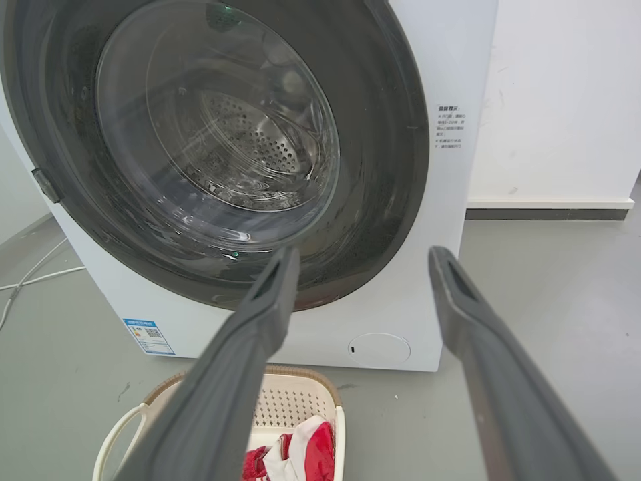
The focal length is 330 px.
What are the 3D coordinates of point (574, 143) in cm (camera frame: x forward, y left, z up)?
(85.7, -72.5, 28.0)

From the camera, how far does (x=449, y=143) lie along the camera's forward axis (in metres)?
0.36

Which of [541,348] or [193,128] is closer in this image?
[193,128]

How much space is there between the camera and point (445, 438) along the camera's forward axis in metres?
0.54

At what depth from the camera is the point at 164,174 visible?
495mm

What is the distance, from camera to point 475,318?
7.8cm

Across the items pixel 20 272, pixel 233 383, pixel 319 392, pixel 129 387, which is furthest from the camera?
pixel 20 272

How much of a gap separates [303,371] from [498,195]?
32.96 inches

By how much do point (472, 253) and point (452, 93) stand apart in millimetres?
702

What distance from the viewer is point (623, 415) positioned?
1.690ft

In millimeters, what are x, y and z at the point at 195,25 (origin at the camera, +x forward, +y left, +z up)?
(360, 133, 230)

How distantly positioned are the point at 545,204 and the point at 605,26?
497mm

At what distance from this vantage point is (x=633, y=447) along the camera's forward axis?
0.47 m

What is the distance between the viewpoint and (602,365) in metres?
0.59

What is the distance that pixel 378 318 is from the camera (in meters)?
0.55

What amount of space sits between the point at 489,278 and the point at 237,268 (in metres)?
0.66

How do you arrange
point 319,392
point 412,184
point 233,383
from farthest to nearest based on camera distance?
point 319,392 > point 412,184 > point 233,383

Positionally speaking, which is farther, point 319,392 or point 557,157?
point 557,157

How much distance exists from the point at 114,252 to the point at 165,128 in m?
0.20

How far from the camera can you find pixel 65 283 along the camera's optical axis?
1073 mm

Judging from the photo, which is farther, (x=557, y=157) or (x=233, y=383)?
(x=557, y=157)

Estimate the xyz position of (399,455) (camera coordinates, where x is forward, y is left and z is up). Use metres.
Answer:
(0.537, -0.131, -0.358)

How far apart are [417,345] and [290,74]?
473 mm
